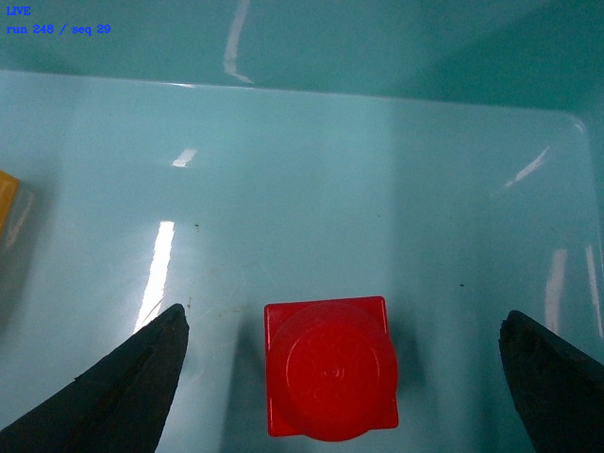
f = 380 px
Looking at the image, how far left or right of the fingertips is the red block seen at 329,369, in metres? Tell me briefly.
Something like 0.005 m left.
